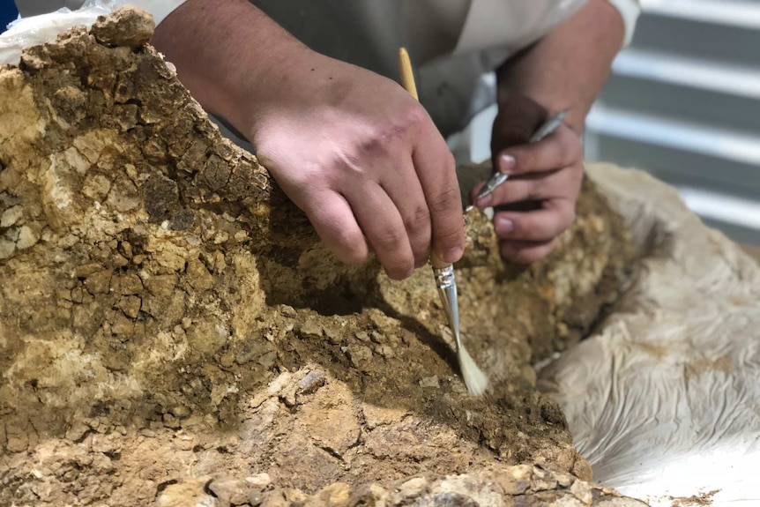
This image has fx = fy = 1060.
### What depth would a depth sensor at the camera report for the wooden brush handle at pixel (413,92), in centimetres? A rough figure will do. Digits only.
64

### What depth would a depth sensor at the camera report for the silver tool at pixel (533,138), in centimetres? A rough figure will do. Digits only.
77

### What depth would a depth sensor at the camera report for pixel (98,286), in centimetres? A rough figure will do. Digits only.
59

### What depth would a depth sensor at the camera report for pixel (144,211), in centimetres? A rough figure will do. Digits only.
60

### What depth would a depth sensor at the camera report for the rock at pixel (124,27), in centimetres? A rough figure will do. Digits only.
56

